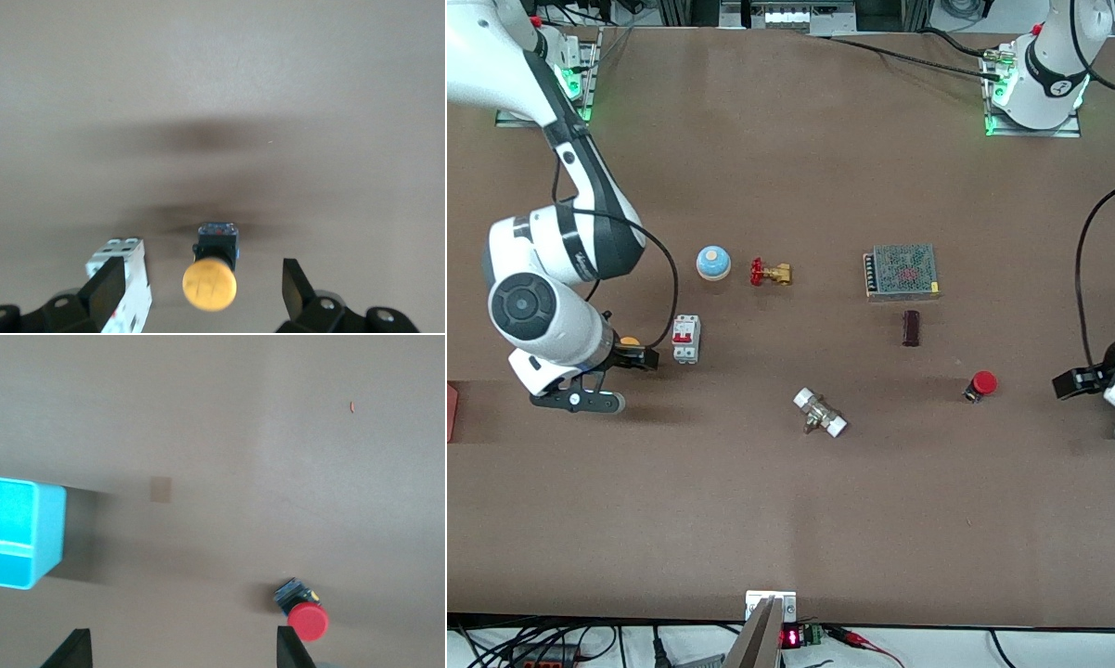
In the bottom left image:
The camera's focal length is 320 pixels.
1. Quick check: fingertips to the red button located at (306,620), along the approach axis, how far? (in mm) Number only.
129
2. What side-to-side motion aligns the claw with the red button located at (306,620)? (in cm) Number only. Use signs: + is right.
10.5
